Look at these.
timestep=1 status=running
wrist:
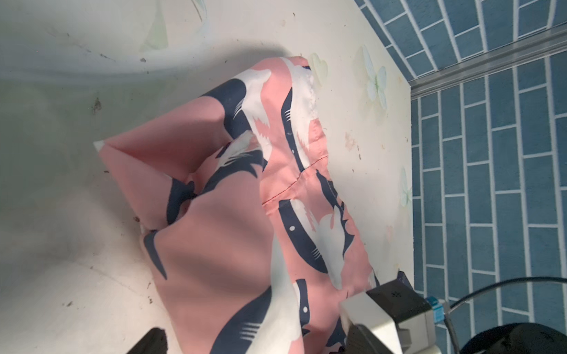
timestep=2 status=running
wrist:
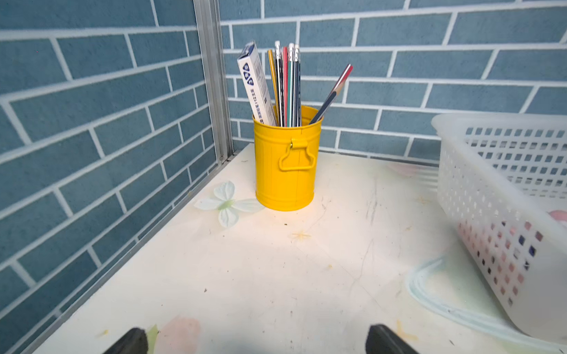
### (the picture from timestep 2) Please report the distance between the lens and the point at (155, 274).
23.9 centimeters, roughly.

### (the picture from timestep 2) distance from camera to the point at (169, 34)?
Its depth is about 36.0 centimeters.

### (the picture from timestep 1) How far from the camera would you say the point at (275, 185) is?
The camera is 19.1 centimeters from the point at (275, 185).

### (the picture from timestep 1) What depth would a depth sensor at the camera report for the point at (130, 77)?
It's about 13.4 centimeters away.

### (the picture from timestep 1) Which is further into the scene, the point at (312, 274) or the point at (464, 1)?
The point at (464, 1) is more distant.

